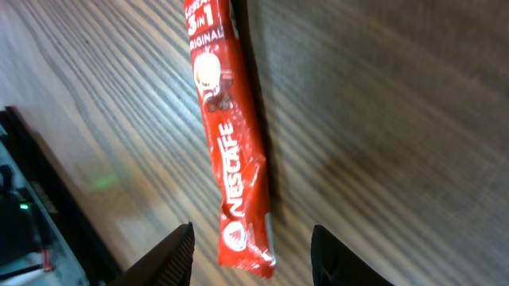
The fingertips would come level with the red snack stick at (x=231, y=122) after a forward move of 1.8 inches.
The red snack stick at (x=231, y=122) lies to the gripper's left.
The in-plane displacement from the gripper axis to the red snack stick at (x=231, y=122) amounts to 0.4 inches to the left and 1.1 inches up.
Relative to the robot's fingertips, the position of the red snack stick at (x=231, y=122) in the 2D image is higher.
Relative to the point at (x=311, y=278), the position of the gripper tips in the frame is higher.
